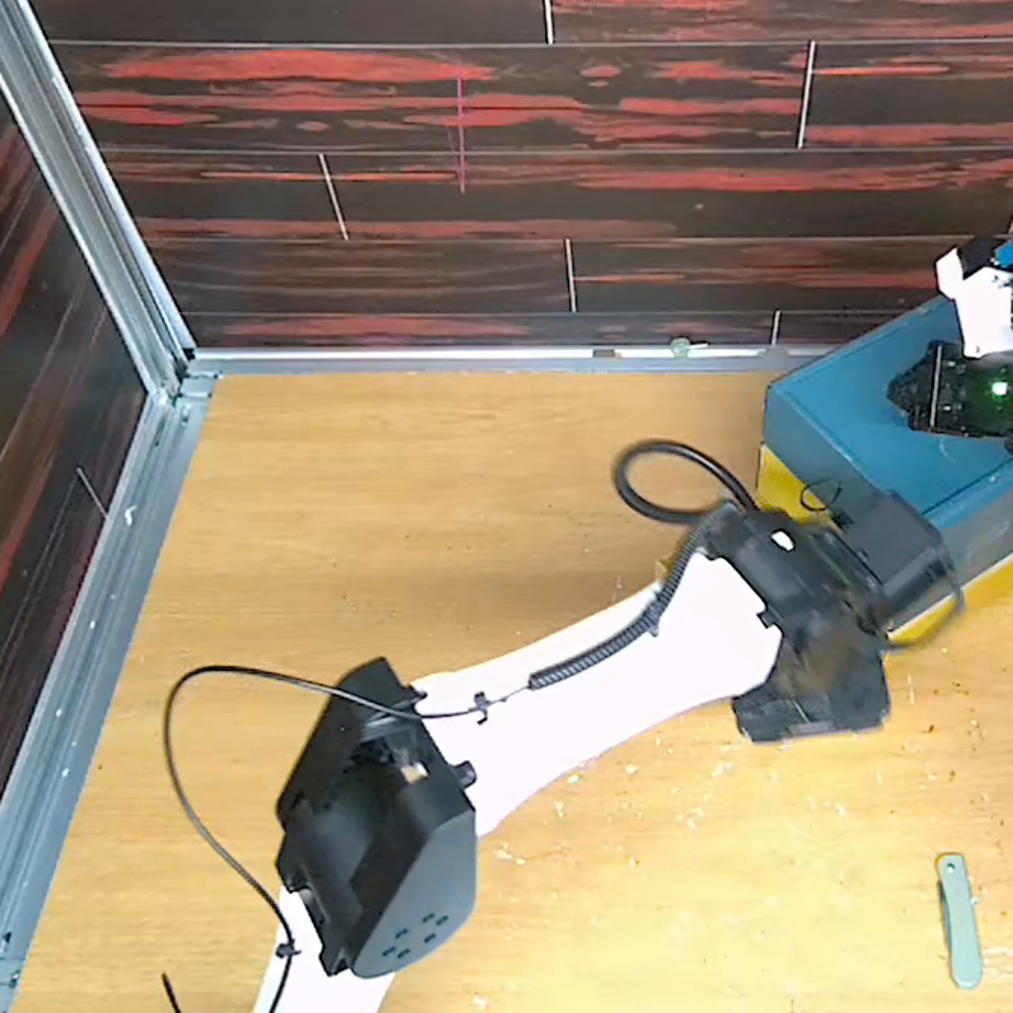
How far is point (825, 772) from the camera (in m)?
0.930
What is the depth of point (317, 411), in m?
1.206
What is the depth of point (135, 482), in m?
1.186
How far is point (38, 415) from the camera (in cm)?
102.1
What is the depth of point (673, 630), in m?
0.550
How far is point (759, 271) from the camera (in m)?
1.179
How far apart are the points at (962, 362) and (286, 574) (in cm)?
65.1
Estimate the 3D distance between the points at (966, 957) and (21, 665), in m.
0.835
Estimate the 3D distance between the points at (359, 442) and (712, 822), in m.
0.548
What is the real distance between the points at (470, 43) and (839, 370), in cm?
42.2
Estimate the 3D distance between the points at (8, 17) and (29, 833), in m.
0.680
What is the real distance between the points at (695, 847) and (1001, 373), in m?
0.443
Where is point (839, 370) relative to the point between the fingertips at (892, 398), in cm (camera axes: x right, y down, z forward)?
-4.1, -2.5, 1.5
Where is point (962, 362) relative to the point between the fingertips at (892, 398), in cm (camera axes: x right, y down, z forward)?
2.8, -2.0, -10.1
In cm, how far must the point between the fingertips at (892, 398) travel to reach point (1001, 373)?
13.8
